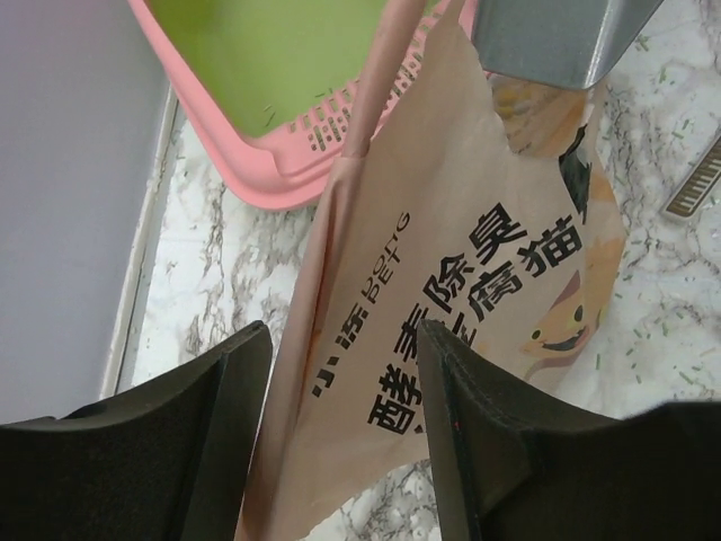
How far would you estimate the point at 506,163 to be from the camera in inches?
6.23

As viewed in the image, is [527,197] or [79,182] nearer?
[527,197]

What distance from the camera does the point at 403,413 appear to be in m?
0.170

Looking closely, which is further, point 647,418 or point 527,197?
point 527,197

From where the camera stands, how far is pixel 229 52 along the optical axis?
488 millimetres

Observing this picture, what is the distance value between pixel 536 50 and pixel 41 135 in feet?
1.428

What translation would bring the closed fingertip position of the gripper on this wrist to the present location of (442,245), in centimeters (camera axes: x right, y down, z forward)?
(3.6, -3.0, 1.3)

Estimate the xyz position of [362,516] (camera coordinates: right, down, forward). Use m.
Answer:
(-0.002, 0.199, 0.364)

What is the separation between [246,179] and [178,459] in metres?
0.292

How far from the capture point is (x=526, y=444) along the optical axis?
5.4 cm

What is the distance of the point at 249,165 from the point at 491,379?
0.286 m

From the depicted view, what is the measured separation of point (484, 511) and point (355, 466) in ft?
0.330

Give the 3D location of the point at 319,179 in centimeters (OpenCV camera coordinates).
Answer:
(-3.4, -7.2, 32.9)

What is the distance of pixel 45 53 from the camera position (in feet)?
1.312

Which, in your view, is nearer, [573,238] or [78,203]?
[573,238]

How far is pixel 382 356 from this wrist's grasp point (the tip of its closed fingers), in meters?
0.019

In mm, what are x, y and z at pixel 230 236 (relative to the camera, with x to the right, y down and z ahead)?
(-138, -42, 455)

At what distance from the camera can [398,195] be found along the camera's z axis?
5.33 inches

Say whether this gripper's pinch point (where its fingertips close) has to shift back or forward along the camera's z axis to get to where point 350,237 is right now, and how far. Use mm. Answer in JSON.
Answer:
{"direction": "back", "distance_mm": 28}

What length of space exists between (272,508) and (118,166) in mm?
471

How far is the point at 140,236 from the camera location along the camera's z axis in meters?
0.503

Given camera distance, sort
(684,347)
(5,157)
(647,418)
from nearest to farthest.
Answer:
1. (647,418)
2. (684,347)
3. (5,157)

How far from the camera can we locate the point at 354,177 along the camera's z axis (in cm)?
10.1

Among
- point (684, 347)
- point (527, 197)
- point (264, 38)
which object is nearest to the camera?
point (527, 197)

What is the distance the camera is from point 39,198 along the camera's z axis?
407 mm

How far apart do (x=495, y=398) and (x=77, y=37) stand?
0.524m

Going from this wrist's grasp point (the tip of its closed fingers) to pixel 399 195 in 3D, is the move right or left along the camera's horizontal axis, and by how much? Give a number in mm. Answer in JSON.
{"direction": "right", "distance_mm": 18}
